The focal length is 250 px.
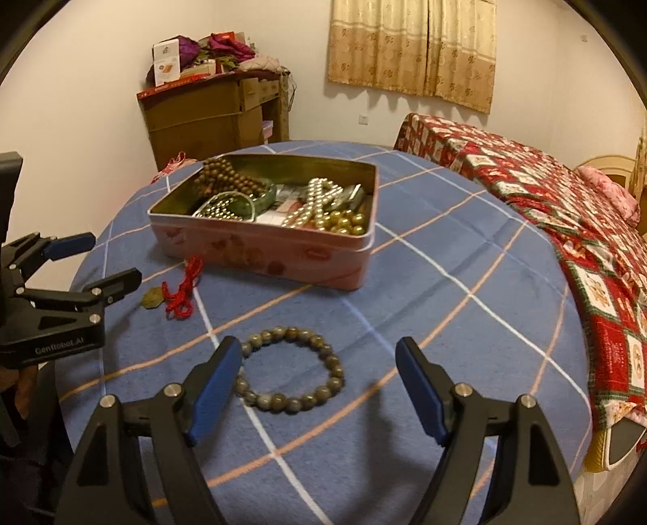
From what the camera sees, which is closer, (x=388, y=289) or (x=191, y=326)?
(x=191, y=326)

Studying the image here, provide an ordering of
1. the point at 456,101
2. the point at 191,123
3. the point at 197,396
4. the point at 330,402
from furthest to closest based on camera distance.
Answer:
the point at 456,101 > the point at 191,123 > the point at 330,402 > the point at 197,396

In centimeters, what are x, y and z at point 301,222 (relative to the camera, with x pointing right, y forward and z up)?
(-1.2, 21.0, 4.5)

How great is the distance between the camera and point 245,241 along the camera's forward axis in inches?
6.87

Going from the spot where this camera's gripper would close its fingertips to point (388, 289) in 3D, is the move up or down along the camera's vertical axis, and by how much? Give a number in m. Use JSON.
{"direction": "up", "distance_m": 0.025}

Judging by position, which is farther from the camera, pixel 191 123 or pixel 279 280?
pixel 191 123

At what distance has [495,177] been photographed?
42.8 centimetres

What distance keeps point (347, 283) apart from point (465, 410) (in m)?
0.128

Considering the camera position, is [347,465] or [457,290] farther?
[457,290]

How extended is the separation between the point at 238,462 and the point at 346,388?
74mm

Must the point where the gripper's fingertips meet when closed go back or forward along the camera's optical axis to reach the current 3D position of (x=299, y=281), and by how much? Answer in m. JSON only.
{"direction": "forward", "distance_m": 0.059}

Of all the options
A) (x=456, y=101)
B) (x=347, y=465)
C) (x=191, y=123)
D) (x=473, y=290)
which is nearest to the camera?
(x=347, y=465)

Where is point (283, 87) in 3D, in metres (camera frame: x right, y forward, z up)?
(-0.259, 1.563, 1.519)

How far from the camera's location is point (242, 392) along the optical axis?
12.3cm

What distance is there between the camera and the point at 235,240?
6.90 inches

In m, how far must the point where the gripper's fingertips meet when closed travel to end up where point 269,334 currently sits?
0.036

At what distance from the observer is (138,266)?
0.196m

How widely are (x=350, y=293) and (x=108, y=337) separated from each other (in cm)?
19.4

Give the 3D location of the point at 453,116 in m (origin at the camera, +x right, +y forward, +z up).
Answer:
(1.275, 1.678, 1.475)

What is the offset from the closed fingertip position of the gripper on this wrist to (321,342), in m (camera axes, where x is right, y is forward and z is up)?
(0.002, 0.018, -0.005)

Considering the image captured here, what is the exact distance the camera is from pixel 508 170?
0.450 m

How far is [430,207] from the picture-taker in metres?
0.274

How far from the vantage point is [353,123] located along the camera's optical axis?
76.18 inches

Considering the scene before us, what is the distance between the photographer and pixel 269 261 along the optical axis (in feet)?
0.599

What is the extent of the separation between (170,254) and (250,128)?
3.923ft

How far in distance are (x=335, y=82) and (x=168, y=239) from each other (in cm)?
220.5

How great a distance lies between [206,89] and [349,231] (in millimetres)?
1181
